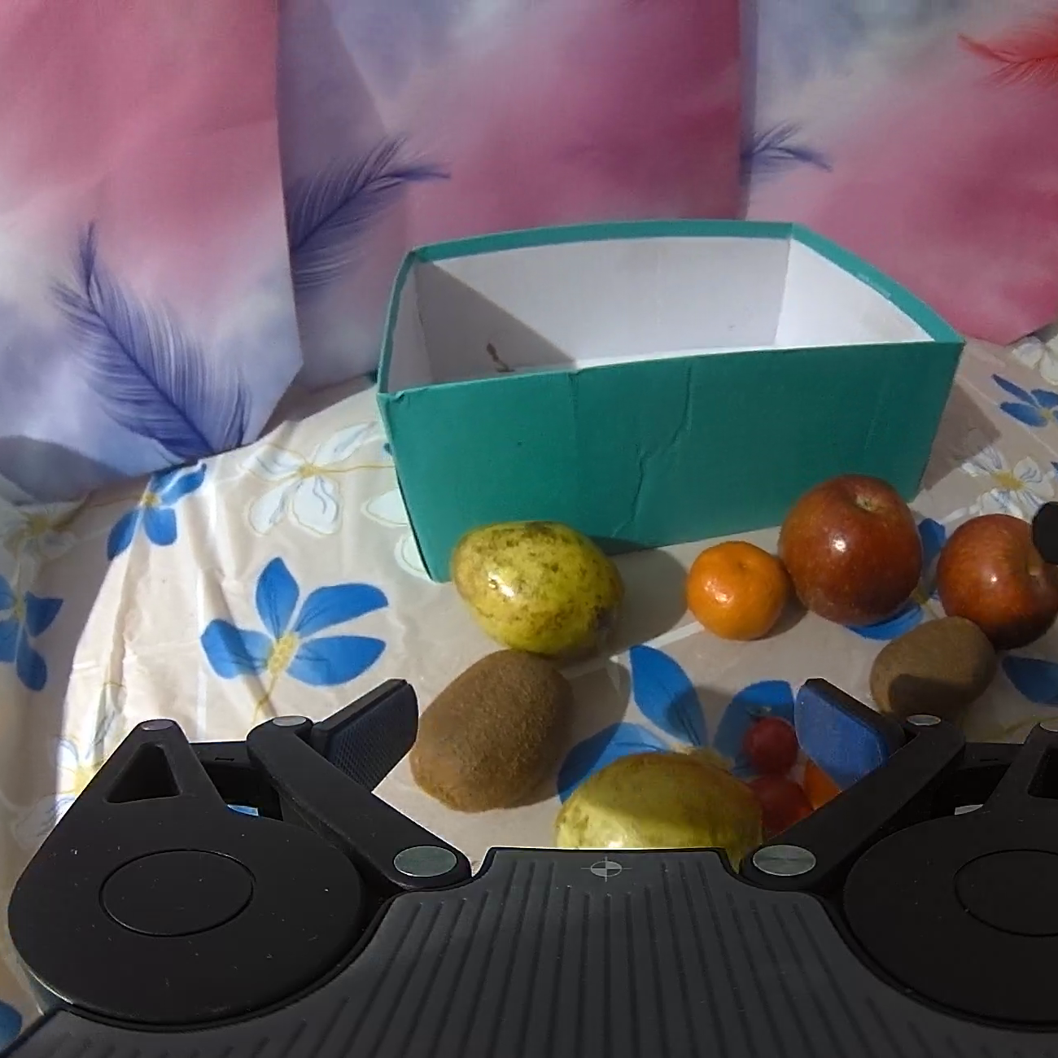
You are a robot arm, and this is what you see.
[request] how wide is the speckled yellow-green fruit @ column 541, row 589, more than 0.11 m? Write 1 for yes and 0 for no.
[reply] 0
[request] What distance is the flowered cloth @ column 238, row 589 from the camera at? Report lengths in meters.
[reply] About 0.289 m
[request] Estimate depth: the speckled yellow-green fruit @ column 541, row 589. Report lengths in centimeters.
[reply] About 22.3 cm
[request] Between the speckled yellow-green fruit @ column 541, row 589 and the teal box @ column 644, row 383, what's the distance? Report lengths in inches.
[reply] About 3.5 in
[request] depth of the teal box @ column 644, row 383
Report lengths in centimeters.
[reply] About 23.1 cm
